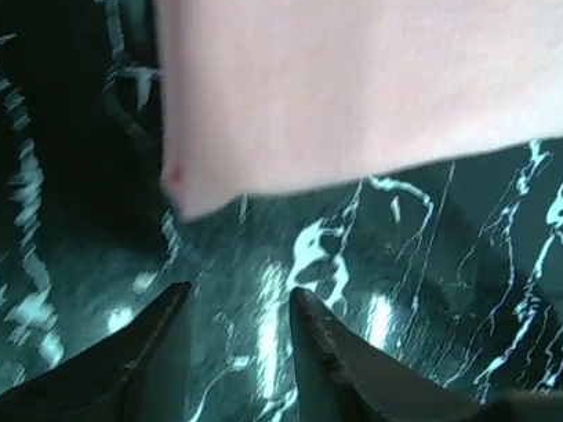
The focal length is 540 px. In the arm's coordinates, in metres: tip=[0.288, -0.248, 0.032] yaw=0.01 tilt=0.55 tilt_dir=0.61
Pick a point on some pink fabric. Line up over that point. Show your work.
Pink fabric: at (348, 39)
Spot straight below the gripper: (211, 262)
Error right in the image ~ 0.024 m
Error up in the image ~ 0.070 m
Image right, in the arm's axes = (cos(yaw), sin(yaw)) = (cos(0.01), sin(0.01)) = (1.000, 0.010)
Image up, in the arm's axes = (-sin(yaw), cos(yaw)) = (-0.010, 1.000)
Move = error right * image right + error up * image up = 0.024 * (1.000, 0.010) + 0.070 * (-0.010, 1.000) = (0.023, 0.070) m
New position = tip + move = (0.288, -0.248) + (0.023, 0.070) = (0.311, -0.178) m
Distance to move = sqrt(0.023**2 + 0.070**2) = 0.074 m
Lined up already (within 0.02 m)? 0.074 >= 0.02, so no
